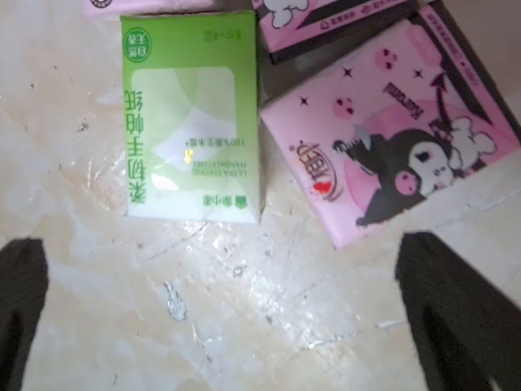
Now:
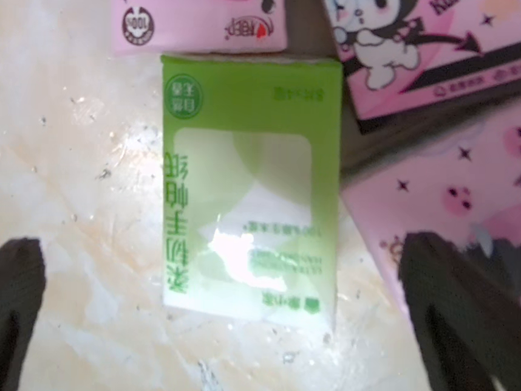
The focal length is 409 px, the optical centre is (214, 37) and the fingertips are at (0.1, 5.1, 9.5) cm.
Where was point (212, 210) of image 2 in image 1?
[161, 132]
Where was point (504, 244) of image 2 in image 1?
[379, 138]
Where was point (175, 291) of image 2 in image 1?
[136, 202]
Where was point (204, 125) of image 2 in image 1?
[154, 66]
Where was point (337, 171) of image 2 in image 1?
[255, 94]
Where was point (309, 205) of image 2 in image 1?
[235, 121]
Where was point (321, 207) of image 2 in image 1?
[244, 122]
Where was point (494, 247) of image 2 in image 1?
[372, 141]
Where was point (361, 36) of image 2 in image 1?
out of view
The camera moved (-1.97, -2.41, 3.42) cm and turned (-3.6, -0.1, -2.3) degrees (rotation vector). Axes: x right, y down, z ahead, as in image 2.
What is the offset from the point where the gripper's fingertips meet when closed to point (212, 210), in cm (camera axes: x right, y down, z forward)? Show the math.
Match in image 1: (161, 132)
Lens distortion: small
Without the rotation = (161, 132) rotated by (3.6, 0.1, 2.3) degrees = (159, 103)
Shift in y = 103 − 210 = -107 px
Pixels from centre = 103 − 37 = 66 px
Depth = (focal length × move down − pixels from centre × move ahead) / shift = (409 × (-2.41) − 66 × 3.42) / (-107) = (-985.69 − 225.72) / (-107) = -1211.41 / (-107) = 11.3 cm
Right of the camera ≈ -0.1 cm
Down from the camera ≈ 4.4 cm
Offset = (right, down, depth) − fingertips = (-0.1, 4.4, 11.3) − (0.1, 5.1, 9.5) = (-0.2, -0.7, 1.8) cm
If I closed now, would that point be between the fingertips? no
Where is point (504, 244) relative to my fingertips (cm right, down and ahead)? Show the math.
Match in image 1: (379, 138)
Lens distortion: small
Without the rotation = (379, 138) rotated by (3.6, 0.1, 2.3) degrees = (374, 118)
Shift in x = 374 − 504 = -130 px
Pixels from centre = 374 − 214 = 160 px
Depth = (focal length × move right − pixels from centre × move ahead) / shift = (409 × (-1.97) − 160 × 3.42) / (-130) = (-805.73 − 547.2) / (-130) = -1352.93 / (-130) = 10.4 cm
Right of the camera ≈ 7.4 cm
Down from the camera ≈ 4.9 cm
Offset = (right, down, depth) − fingertips = (7.4, 4.9, 10.4) − (0.1, 5.1, 9.5) = (7.3, -0.2, 0.9) cm
If I closed now, would that point be between the fingertips? no
